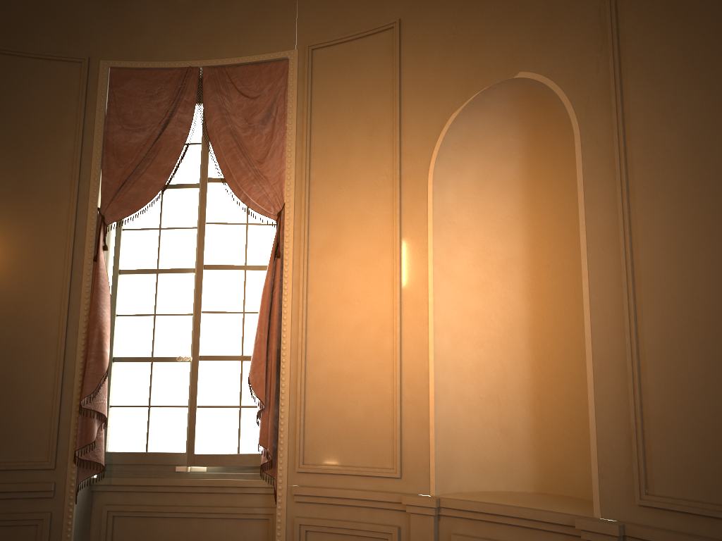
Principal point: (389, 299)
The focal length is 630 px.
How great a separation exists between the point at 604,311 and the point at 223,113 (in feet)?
9.64

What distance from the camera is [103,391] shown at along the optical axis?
13.2 feet

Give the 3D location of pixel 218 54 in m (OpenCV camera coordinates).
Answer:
(-1.21, -1.73, 4.41)

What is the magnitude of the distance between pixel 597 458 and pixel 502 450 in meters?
0.85

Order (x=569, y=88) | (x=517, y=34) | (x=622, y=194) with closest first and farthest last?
(x=622, y=194), (x=569, y=88), (x=517, y=34)

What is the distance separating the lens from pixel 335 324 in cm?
386

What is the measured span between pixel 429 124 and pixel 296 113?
3.27 ft

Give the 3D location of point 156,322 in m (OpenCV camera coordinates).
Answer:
(-1.62, 0.16, 4.36)

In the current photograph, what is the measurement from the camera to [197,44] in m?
4.44

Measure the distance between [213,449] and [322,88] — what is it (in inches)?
98.1

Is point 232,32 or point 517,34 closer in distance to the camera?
point 517,34

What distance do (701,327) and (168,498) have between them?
341cm

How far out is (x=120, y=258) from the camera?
4447 mm

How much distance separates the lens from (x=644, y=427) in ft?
8.65

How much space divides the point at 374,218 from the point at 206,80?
5.46 feet

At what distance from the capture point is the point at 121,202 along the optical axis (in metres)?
4.24

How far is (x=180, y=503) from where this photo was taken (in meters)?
4.14

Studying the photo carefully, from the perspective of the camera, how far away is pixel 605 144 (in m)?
2.93

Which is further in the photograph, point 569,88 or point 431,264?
point 431,264

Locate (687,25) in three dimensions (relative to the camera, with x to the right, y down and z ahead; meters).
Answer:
(1.25, -1.15, 2.63)

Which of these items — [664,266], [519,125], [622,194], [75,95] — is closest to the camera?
[664,266]

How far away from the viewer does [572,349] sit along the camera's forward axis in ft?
11.3
